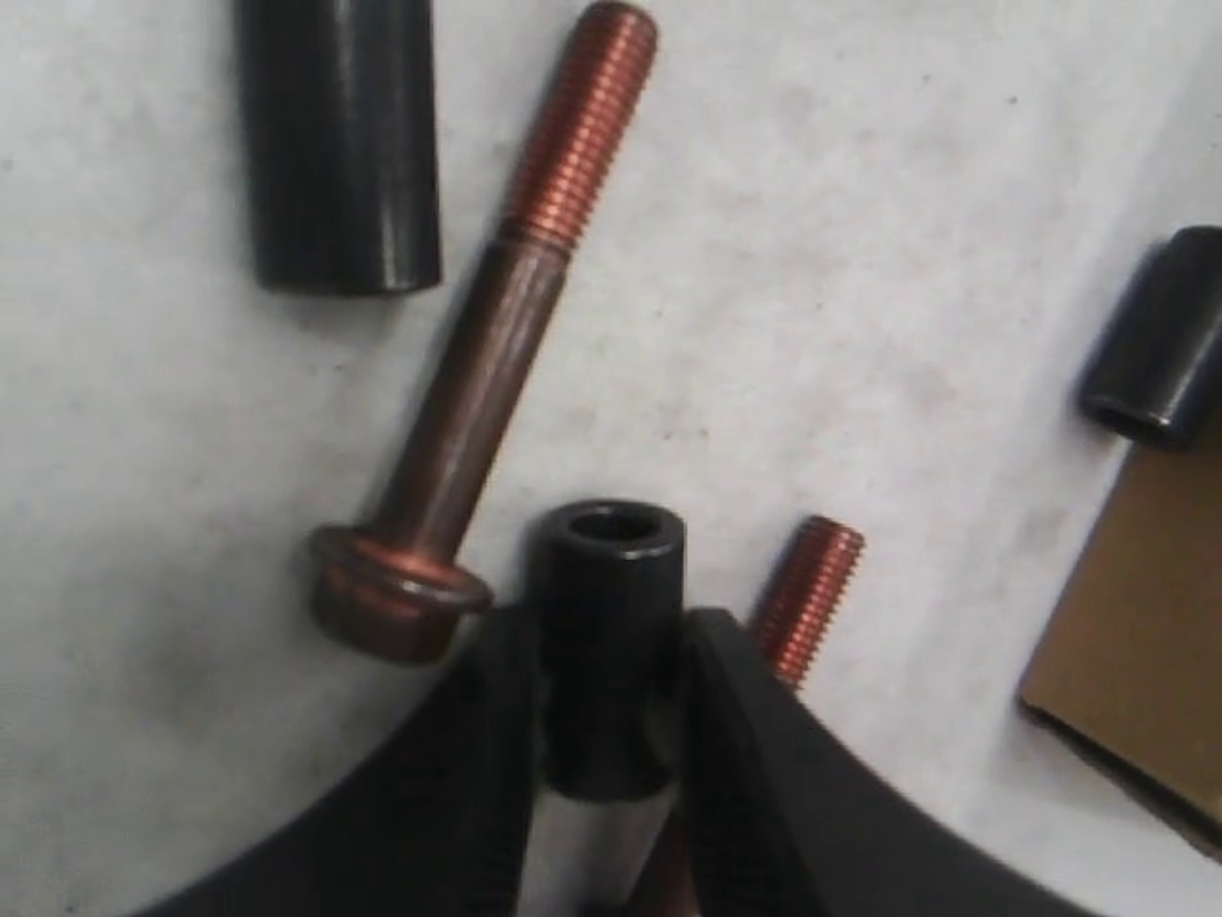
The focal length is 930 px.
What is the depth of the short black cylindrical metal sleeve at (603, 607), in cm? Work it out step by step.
Real size ≈ 3.6 cm
Opposite edges: (598, 801), (607, 500)
Size in pixels = √((607 − 598)² + (801 − 500)²) = 301 px
Depth = focal length × real size ÷ size in pixels = 930 × 3.6 ÷ 301 = 11.1 cm
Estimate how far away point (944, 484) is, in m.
0.147
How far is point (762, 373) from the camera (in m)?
0.127
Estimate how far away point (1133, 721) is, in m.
0.151
